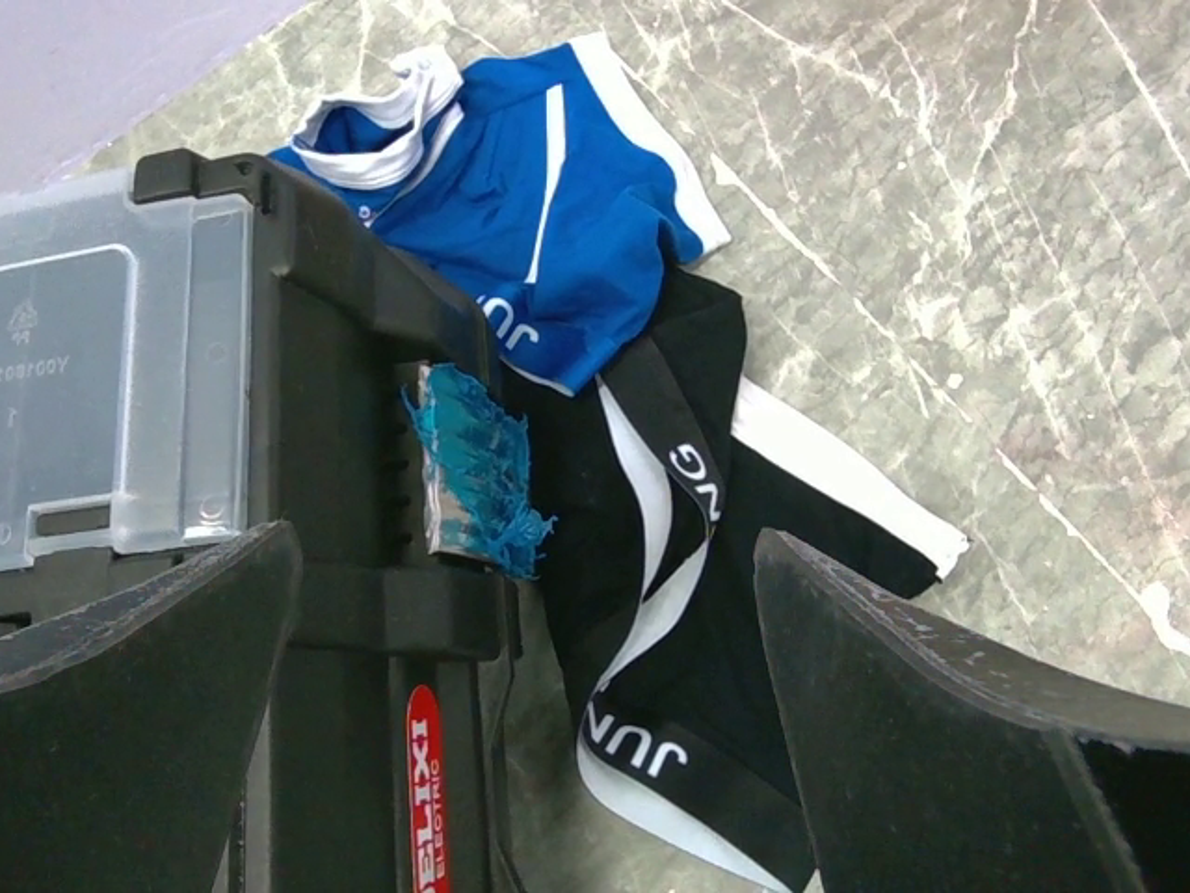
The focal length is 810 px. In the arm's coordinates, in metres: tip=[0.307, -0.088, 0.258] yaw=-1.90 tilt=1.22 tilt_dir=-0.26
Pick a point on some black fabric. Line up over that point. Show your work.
Black fabric: at (692, 693)
Spot straight below the gripper: (635, 647)
Offset right in the image ~ 0.023 m
Offset up in the image ~ -0.018 m
Image right, in the arm's axes = (cos(yaw), sin(yaw)) = (cos(-1.90), sin(-1.90)) = (-0.323, -0.946)
Image up, in the arm's axes = (-sin(yaw), cos(yaw)) = (0.946, -0.323)
Move = offset right * image right + offset up * image up = 0.023 * (-0.323, -0.946) + (-0.018) * (0.946, -0.323) = (-0.024, -0.016) m
Goal = tip + move = (0.307, -0.088) + (-0.024, -0.016) = (0.283, -0.104) m
Length of the move = sqrt((-0.024)**2 + (-0.016)**2) = 0.029 m
Lined up before the move (within 0.02 m)? 0.029 >= 0.02, so no
